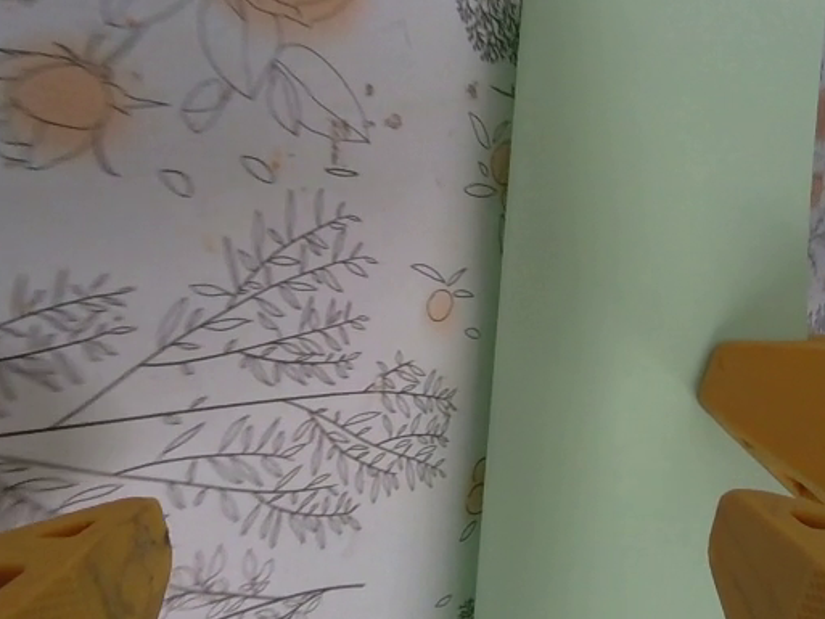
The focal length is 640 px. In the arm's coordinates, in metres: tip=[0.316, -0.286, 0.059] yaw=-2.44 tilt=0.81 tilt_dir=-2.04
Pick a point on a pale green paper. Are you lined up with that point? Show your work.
Pale green paper: at (655, 241)
Spot straight below the gripper: (272, 439)
Offset right in the image: about 0.071 m
Offset up in the image: about 0.037 m
Image right, in the arm's axes = (cos(yaw), sin(yaw)) = (cos(-2.44), sin(-2.44)) = (-0.764, -0.645)
Image up, in the arm's axes = (-sin(yaw), cos(yaw)) = (0.645, -0.764)
Move = offset right * image right + offset up * image up = 0.071 * (-0.764, -0.645) + 0.037 * (0.645, -0.764) = (-0.030, -0.074) m
New position = tip + move = (0.316, -0.286) + (-0.030, -0.074) = (0.286, -0.360) m
Distance to move = sqrt((-0.030)^2 + (-0.074)^2) = 0.080 m
Lined up (within 0.02 m)? 0.080 >= 0.02, so no
